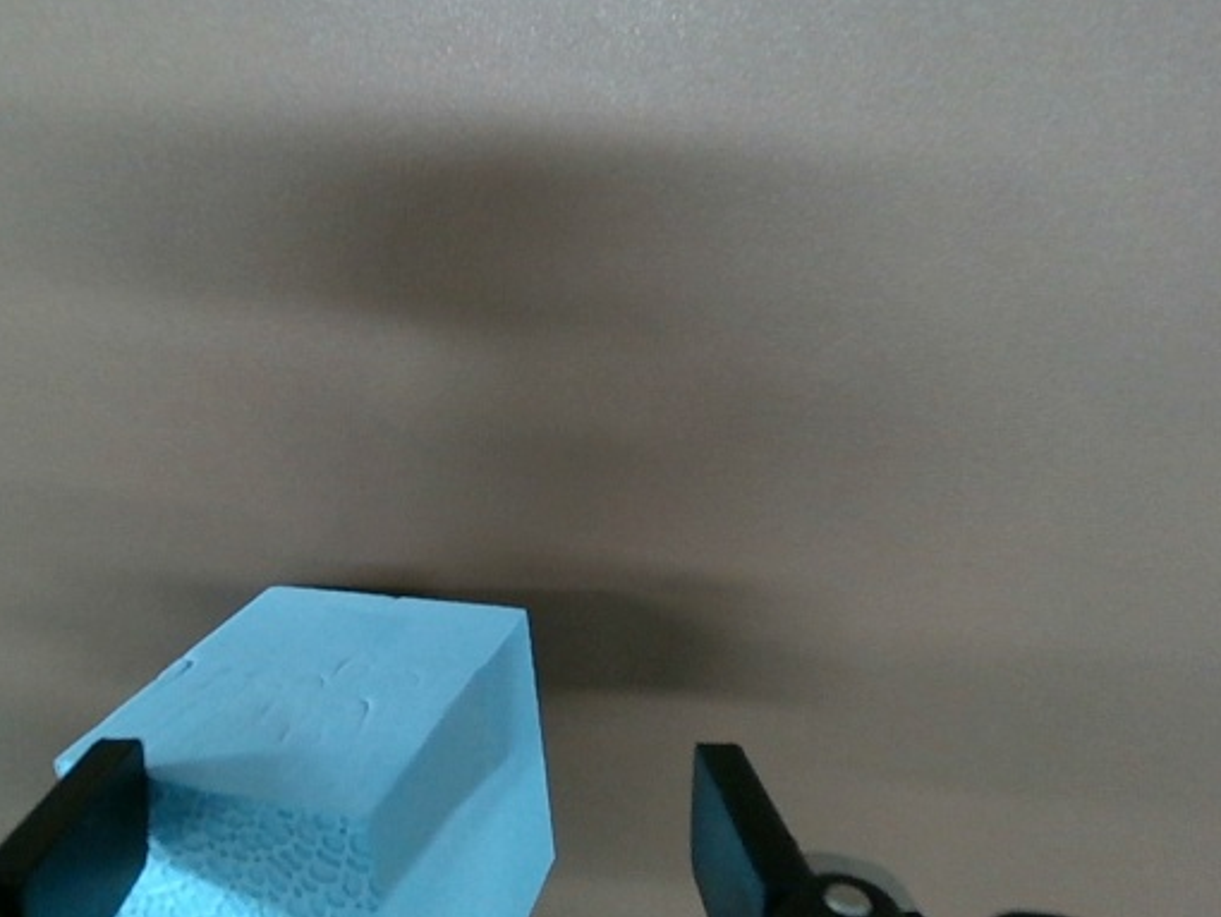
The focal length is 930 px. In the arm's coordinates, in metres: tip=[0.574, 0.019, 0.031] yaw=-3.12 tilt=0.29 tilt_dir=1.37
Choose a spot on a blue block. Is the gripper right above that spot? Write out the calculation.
Blue block: at (343, 745)
Where the gripper would land: (423, 761)
Offset right in the picture ≈ -0.011 m
Offset up in the picture ≈ 0.013 m
Picture right, in the arm's axes = (cos(yaw), sin(yaw)) = (cos(-3.12), sin(-3.12)) = (-1.000, -0.022)
Picture up, in the arm's axes = (-sin(yaw), cos(yaw)) = (0.022, -1.000)
Move = offset right · picture right + offset up · picture up = -0.011 · (-1.000, -0.022) + 0.013 · (0.022, -1.000) = (0.011, -0.013) m
New position = tip + move = (0.574, 0.019) + (0.011, -0.013) = (0.585, 0.006) m
Distance to move = √(0.011² + (-0.013)²) = 0.017 m
Lined up (within 0.02 m)? 0.017 < 0.02, so yes
